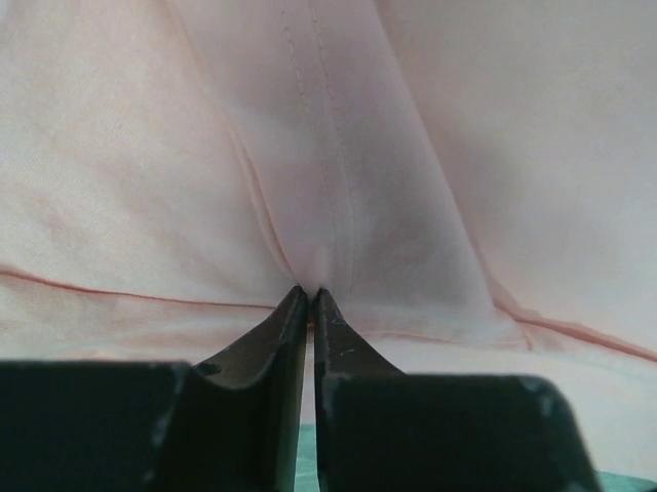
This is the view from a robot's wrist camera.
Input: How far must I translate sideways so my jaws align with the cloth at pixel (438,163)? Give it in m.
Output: The TCP must translate sideways to align with the cloth at pixel (438,163), by 0.040 m to the right.
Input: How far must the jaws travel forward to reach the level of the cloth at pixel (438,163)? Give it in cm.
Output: To be level with the cloth at pixel (438,163), the gripper must still advance 1.9 cm.
